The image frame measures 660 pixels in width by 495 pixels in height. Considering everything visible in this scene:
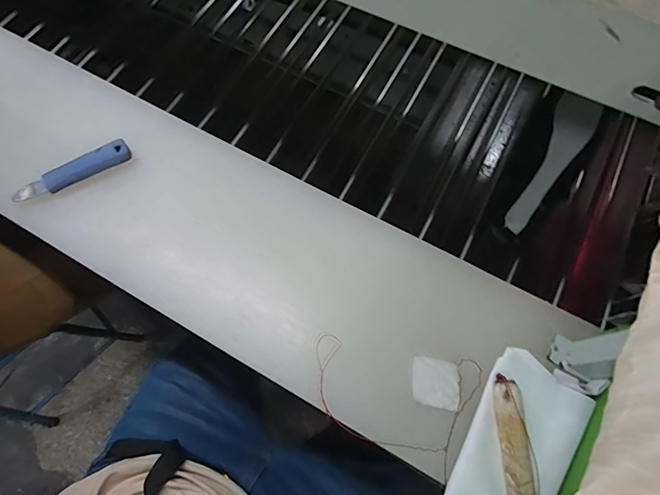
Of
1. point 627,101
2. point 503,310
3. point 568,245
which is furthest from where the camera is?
point 568,245

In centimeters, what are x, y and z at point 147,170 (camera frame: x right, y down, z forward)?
(-25.1, -10.5, 53.3)

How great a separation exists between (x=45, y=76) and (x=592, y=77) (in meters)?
0.702

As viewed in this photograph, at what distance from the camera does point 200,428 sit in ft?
1.825

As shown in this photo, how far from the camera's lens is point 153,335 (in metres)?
1.152

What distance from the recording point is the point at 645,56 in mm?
264

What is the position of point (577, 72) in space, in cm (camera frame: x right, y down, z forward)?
(16.9, -12.0, 28.9)

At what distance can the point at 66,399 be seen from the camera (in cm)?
107.9

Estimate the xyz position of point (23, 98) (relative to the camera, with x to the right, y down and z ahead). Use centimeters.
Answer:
(-46.7, -22.6, 57.4)

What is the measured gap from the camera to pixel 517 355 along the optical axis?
1.509 ft

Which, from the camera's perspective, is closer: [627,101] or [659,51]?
[659,51]

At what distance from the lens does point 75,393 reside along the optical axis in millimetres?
1088

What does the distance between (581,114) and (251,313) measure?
49.9cm

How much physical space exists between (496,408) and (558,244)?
0.251 meters

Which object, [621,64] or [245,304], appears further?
[245,304]

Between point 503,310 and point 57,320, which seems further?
point 57,320

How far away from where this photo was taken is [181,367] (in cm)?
63.3

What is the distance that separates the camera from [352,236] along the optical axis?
0.534 metres

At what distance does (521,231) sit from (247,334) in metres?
0.382

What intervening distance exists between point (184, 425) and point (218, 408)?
0.182 feet

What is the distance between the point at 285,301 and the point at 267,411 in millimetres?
211

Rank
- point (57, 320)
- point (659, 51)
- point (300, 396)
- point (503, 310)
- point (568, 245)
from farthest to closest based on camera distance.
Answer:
point (57, 320) > point (568, 245) > point (503, 310) > point (300, 396) > point (659, 51)

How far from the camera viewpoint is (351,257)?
1.738 feet
